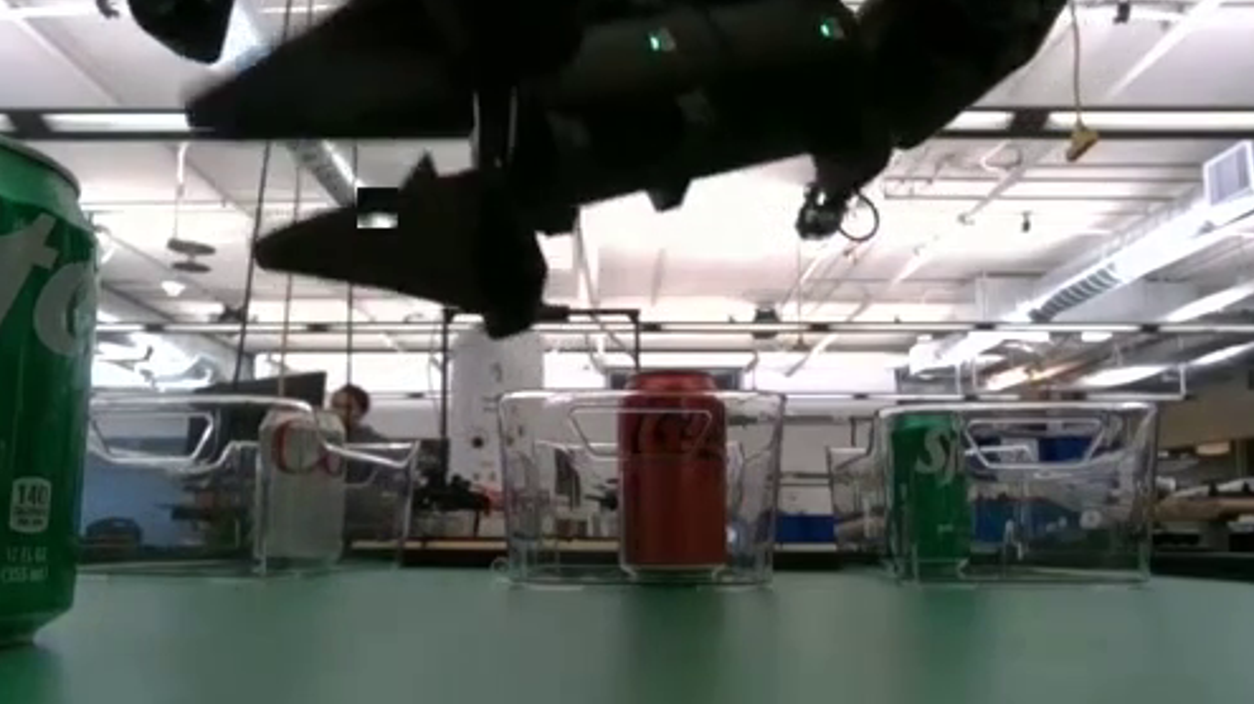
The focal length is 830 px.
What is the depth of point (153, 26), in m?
0.368
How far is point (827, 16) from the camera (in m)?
0.268
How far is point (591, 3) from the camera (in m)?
0.263
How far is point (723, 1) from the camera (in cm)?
26.7
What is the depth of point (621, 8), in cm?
27.1
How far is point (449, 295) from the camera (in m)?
0.303
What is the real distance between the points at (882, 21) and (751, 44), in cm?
6.0
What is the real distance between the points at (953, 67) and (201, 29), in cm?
34.2
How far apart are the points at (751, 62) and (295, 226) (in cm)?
16.2
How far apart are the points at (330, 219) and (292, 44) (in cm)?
7.9
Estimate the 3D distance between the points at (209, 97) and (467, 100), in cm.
7.1
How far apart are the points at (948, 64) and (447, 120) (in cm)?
17.4
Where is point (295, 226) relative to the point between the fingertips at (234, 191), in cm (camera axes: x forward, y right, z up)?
3.5, 0.6, -0.2
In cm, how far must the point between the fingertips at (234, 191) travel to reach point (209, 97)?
3.8
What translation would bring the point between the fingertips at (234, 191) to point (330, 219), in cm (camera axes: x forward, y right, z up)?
3.9, 1.7, 0.2
